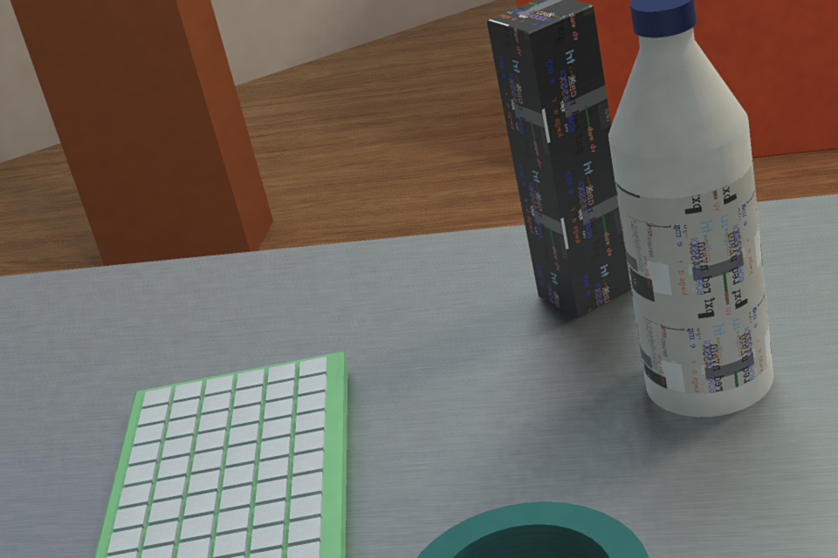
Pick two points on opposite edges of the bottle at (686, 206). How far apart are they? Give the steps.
Physical span ~ 6.7 cm
Edge pixels: (620, 213), (756, 199)
Span in pixels = sqrt((756 - 620)**2 + (213 - 199)**2) = 137 px
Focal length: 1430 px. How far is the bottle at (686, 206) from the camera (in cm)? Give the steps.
Depth = focal length * physical span / span in pixels = 1430 * 6.7 / 137 = 69.9 cm
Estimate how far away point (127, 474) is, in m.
0.783
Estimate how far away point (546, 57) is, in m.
0.785
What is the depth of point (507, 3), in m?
3.631
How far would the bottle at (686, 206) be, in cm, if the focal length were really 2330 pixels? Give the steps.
Depth = focal length * physical span / span in pixels = 2330 * 6.7 / 137 = 113.9 cm
